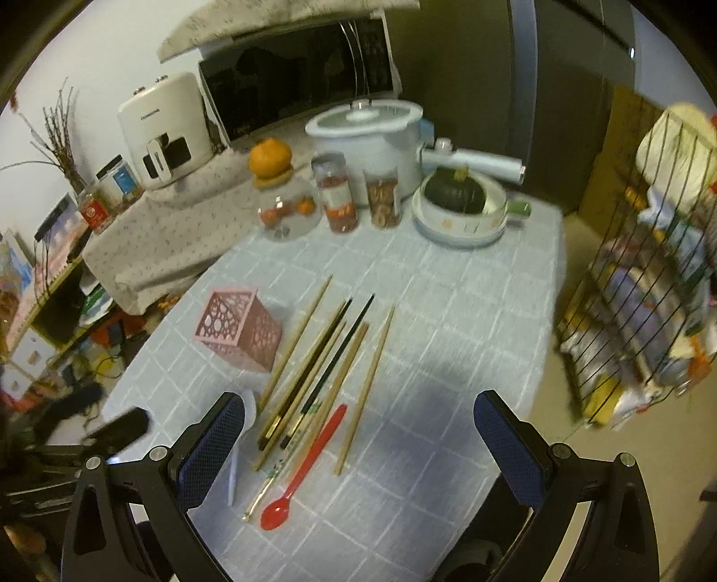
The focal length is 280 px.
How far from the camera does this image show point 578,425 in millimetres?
440

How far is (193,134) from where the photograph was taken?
49.0cm

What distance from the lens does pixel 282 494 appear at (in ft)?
0.87

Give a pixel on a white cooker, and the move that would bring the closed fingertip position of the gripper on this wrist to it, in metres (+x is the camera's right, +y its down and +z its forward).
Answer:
(372,139), offset (0.020, -0.333, 0.269)

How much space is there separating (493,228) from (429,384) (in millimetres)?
267

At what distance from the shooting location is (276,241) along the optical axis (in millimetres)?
526

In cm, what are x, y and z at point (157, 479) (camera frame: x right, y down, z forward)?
(-5.5, 4.5, 5.0)

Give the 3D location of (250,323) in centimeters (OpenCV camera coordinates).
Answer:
(-13.0, 1.0, 30.8)

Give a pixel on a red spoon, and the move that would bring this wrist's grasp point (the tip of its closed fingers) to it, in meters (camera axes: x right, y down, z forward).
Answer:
[305,470], offset (-0.065, 0.145, 0.150)

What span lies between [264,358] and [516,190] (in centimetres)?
67.9

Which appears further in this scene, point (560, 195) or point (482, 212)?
point (560, 195)

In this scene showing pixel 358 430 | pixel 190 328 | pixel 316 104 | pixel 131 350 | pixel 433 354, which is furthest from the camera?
pixel 131 350

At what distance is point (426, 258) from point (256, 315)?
27.6 centimetres

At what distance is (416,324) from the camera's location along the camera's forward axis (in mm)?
371

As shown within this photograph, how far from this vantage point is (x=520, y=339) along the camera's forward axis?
32.9 cm

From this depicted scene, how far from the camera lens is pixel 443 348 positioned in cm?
34.5

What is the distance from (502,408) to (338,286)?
1.189ft

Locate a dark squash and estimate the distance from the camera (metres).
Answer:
[457, 206], 0.377 metres

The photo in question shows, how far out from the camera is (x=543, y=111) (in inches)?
15.63

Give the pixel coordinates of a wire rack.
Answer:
[637, 291]

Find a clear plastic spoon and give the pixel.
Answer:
[232,477]

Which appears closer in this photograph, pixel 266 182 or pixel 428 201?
pixel 428 201

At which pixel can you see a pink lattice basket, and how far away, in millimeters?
(240,329), 287 millimeters
